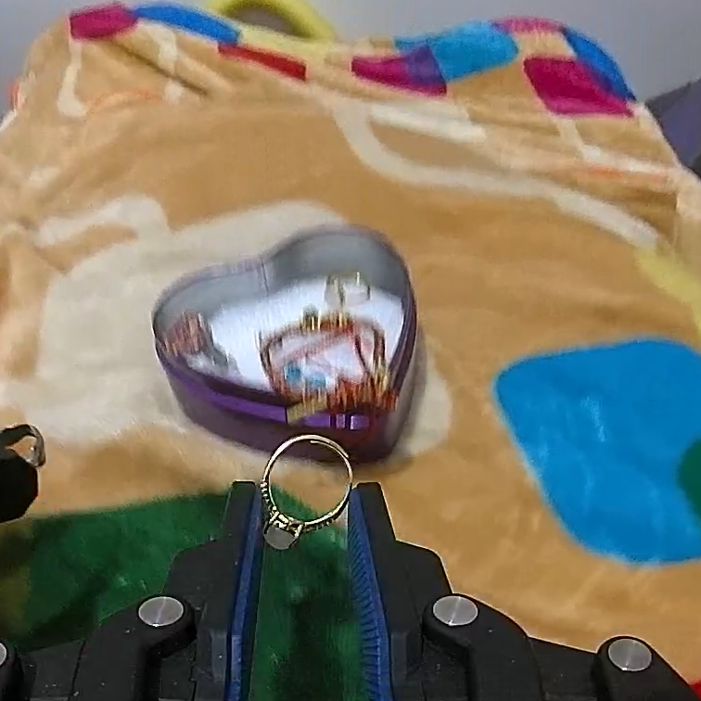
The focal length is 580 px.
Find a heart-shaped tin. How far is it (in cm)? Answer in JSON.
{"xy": [296, 339], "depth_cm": 21.5}
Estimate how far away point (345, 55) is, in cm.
67.8
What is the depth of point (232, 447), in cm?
19.4
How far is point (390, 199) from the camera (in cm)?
29.2
